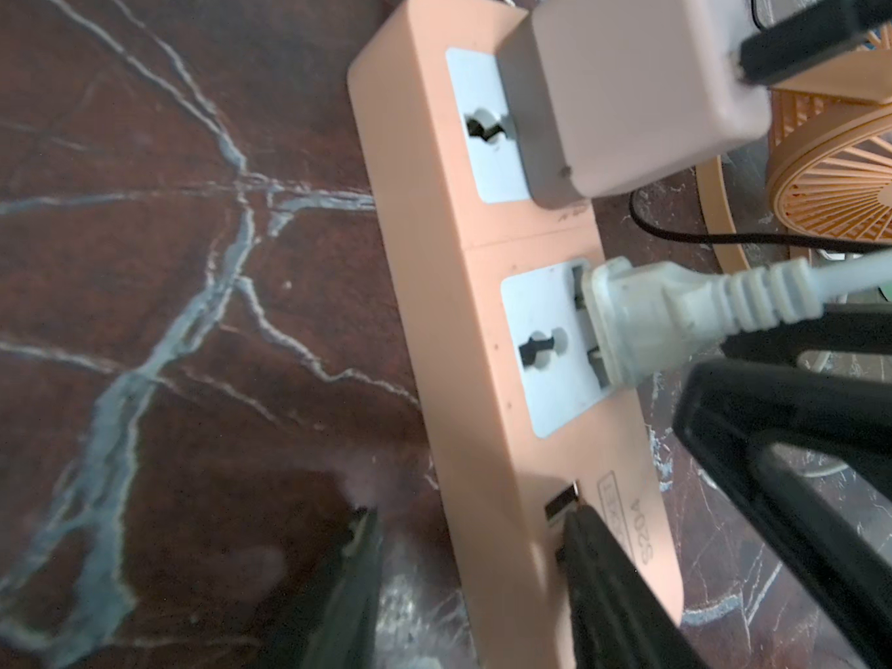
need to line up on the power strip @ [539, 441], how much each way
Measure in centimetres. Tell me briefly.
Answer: I'd say 1.5 centimeters right and 1.5 centimeters up.
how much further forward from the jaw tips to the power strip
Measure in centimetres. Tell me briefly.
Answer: I'd say 0.8 centimeters.
